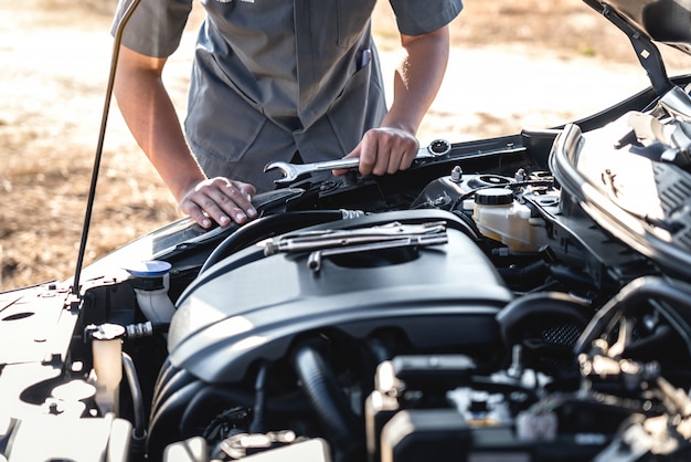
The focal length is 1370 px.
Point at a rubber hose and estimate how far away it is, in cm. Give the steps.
Location: (326, 396)
Edges: (300, 345), (351, 450)
Apparent size = √((351 - 300)² + (450 - 345)²) = 117 px
Real size ≈ 15.9 cm
Depth = focal length · real size / apparent size = 1370 · 15.9 / 117 = 186.2 cm
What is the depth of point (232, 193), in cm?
259.5
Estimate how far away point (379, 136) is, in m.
2.675
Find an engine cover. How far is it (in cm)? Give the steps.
Location: (337, 296)
Edges: (171, 323), (496, 273)
Apparent size = √((496 - 171)² + (323 - 273)²) = 329 px
Real size ≈ 48.3 cm
Depth = focal length · real size / apparent size = 1370 · 48.3 / 329 = 201.1 cm
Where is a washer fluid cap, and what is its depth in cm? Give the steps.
Location: (149, 269)
Edges: (126, 270), (171, 266)
Apparent size = √((171 - 126)² + (270 - 266)²) = 45 px
Real size ≈ 7.7 cm
Depth = focal length · real size / apparent size = 1370 · 7.7 / 45 = 234.4 cm
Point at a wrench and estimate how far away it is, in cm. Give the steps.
Location: (350, 161)
Edges: (264, 170), (449, 146)
Apparent size = √((449 - 264)² + (170 - 146)²) = 187 px
Real size ≈ 36.2 cm
Depth = focal length · real size / apparent size = 1370 · 36.2 / 187 = 265.2 cm
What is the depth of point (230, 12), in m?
3.017
